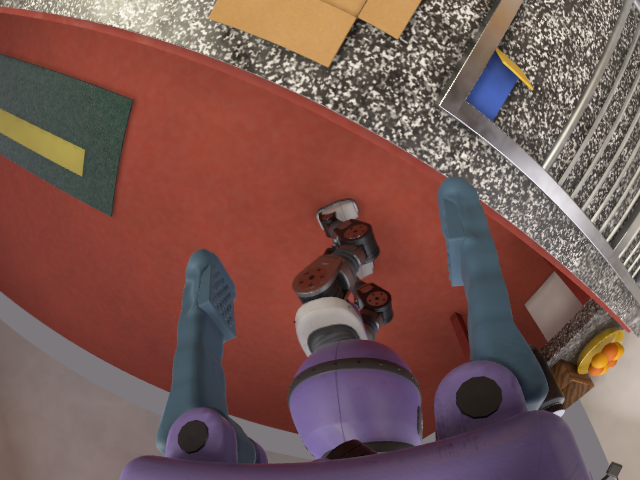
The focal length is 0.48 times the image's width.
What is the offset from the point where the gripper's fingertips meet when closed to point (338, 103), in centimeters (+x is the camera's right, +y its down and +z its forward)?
(2.1, -18.4, 24.6)

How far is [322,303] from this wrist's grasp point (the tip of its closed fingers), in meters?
0.777

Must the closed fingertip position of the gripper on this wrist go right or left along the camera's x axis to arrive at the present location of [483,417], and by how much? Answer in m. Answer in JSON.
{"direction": "right", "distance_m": 0.027}

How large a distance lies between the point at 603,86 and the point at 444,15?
332 mm

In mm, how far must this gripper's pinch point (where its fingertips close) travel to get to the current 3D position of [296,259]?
1472

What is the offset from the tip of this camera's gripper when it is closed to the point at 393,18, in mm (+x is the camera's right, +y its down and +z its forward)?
(91, -283, 174)

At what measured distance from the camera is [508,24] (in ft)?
0.941

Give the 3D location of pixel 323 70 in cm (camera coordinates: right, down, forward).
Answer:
(0.5, -22.4, 35.9)

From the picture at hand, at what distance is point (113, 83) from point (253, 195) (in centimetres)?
93.9

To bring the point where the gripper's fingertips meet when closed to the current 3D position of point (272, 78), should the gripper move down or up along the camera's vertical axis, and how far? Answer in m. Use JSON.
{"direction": "up", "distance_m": 0.216}

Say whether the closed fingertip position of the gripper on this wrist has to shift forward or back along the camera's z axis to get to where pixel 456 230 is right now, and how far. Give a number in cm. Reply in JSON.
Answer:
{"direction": "back", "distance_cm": 4.2}

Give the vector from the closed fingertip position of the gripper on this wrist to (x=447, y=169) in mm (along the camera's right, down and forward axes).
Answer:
(189, -106, 287)

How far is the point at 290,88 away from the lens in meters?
0.373

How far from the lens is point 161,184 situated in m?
1.391

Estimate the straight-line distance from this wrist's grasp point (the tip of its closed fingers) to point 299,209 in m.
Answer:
1.328

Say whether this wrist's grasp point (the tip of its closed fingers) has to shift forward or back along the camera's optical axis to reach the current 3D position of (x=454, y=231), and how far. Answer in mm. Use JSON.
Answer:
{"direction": "back", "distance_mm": 42}

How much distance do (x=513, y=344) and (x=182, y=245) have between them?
67.68 inches

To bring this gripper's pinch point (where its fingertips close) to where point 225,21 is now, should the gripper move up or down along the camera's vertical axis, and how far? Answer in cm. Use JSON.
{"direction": "up", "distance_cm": 28.6}

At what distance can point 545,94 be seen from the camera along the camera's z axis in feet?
1.139

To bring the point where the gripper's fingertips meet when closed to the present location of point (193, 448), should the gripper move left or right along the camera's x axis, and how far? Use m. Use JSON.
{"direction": "left", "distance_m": 0.033}
